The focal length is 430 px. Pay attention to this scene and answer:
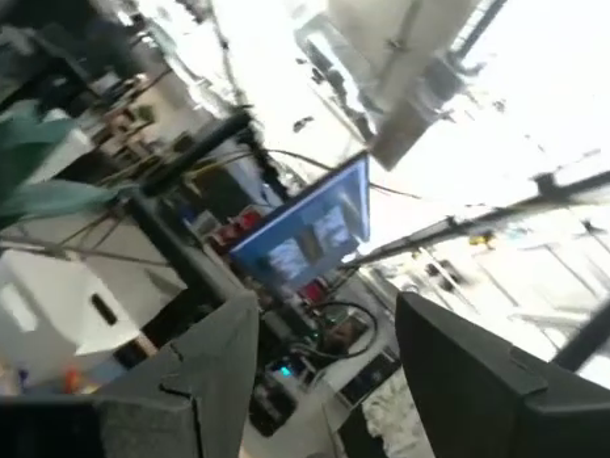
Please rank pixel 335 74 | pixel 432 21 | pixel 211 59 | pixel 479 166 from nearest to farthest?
pixel 432 21
pixel 479 166
pixel 335 74
pixel 211 59

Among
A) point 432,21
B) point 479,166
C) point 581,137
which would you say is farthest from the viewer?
point 479,166

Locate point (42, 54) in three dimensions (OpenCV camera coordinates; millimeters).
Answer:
(-2225, -1480, 3508)

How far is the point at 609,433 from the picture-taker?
4.5 cm

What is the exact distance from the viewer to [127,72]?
3700 millimetres

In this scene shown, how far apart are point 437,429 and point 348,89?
3489 millimetres

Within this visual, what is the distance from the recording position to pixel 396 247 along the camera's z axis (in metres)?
3.798

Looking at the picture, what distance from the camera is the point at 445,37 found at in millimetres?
2552

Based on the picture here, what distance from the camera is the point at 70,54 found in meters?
3.536

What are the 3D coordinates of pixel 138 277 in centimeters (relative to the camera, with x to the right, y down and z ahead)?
(-133.3, 38.9, 334.0)

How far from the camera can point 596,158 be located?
229.9 centimetres

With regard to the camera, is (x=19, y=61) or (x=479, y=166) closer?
(x=479, y=166)

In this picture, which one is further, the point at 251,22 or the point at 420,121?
the point at 251,22

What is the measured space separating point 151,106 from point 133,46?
0.520m

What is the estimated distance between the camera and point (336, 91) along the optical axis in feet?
11.411

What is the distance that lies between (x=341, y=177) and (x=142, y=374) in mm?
971

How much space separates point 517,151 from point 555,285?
1223 millimetres

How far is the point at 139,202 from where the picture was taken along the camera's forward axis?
1.181 meters

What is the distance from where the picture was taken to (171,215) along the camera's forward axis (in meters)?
1.242

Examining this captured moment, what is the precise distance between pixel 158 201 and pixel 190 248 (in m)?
0.171

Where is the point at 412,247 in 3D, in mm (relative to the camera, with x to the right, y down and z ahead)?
(936, 162, 3746)

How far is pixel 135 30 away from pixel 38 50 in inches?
32.26

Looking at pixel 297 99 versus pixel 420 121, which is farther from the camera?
pixel 297 99
